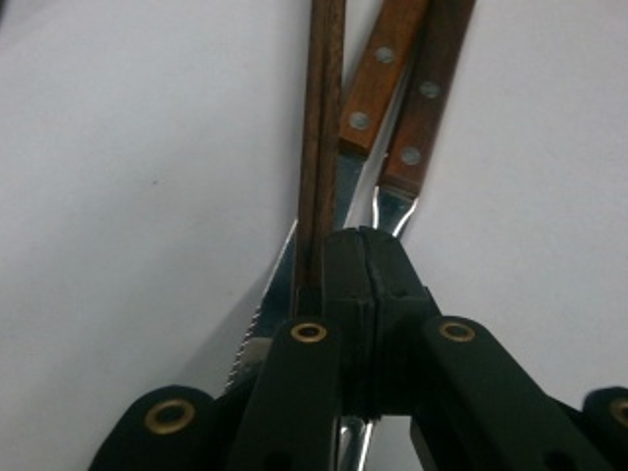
Give me the depth of the spot at 473,210. Use inches. Number only.
5.3
Give me the depth of the chopsticks at 318,118. Use inches. Number only.
5.2
Give me the depth of the spot at 507,250. Use inches. Number only.
5.2
Give me the depth of the spot at 159,146. Use inches. Number only.
5.1
Give me the depth of the spot at 216,150. Use inches. Number only.
5.2
Give me the depth of the spot at 330,279. Use inches. Number only.
3.3
